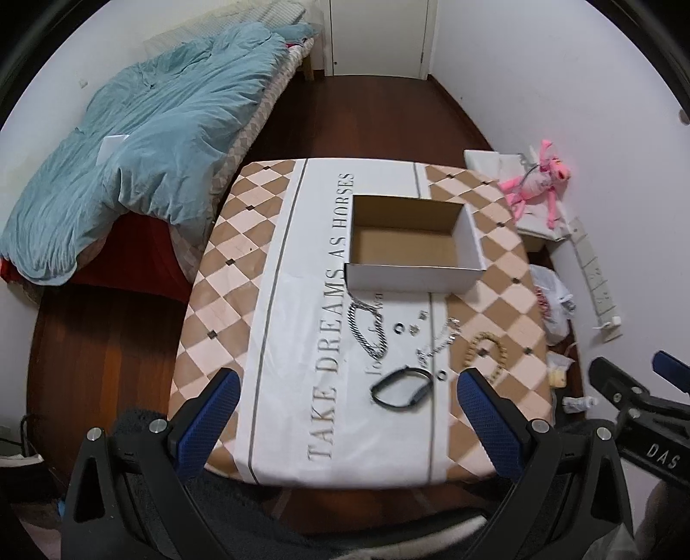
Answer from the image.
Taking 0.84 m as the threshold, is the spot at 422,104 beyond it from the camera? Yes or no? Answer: yes
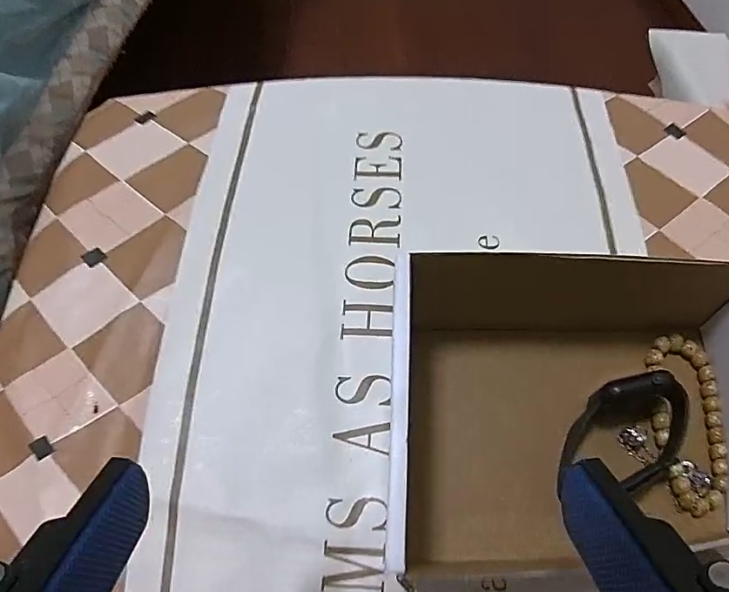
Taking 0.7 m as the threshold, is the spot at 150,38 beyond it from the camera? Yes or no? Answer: yes
